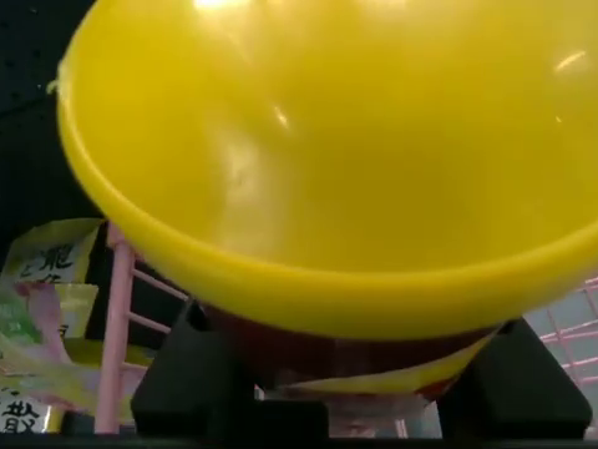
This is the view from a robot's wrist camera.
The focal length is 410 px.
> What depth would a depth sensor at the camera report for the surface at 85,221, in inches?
19.3 inches
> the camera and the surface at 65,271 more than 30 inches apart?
no
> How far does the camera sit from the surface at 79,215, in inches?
19.2 inches
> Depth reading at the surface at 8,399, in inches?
15.6 inches
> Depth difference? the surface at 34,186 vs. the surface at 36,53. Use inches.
5.4 inches
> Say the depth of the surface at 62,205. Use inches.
18.6 inches
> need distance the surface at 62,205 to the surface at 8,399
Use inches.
8.1 inches
